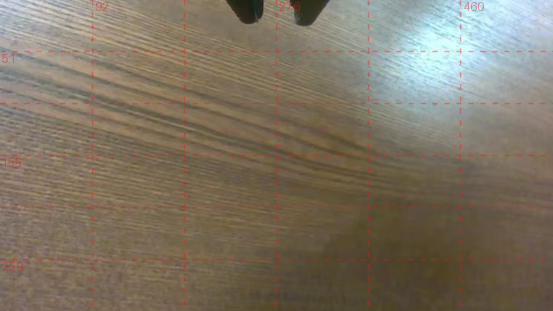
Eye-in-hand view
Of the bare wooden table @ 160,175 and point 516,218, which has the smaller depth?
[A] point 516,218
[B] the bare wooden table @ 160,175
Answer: B
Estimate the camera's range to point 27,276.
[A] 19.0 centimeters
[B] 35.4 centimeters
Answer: A
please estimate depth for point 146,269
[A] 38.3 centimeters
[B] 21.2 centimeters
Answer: B
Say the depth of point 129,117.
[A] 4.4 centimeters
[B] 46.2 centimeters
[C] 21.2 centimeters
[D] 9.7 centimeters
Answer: C
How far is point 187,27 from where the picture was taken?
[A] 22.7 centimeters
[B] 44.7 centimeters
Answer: A
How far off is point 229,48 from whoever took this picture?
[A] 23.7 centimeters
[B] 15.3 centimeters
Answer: A
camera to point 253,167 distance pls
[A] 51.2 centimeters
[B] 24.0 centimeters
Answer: B
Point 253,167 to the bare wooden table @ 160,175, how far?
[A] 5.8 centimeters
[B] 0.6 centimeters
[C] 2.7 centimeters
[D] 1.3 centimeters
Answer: A
